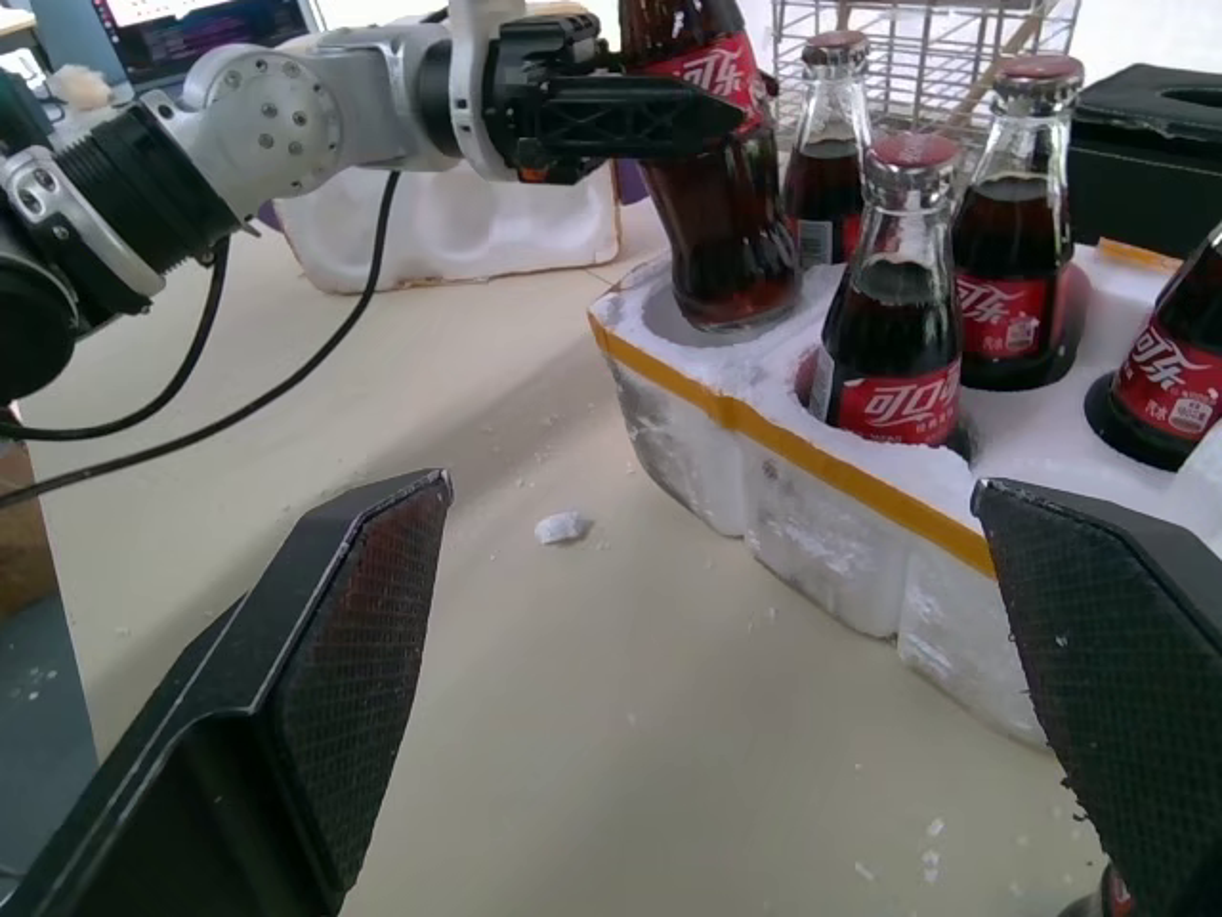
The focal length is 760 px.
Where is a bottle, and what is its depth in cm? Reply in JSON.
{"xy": [718, 195], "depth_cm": 28.9}
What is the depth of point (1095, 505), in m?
0.083
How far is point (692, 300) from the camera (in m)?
0.320
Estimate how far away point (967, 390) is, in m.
0.303
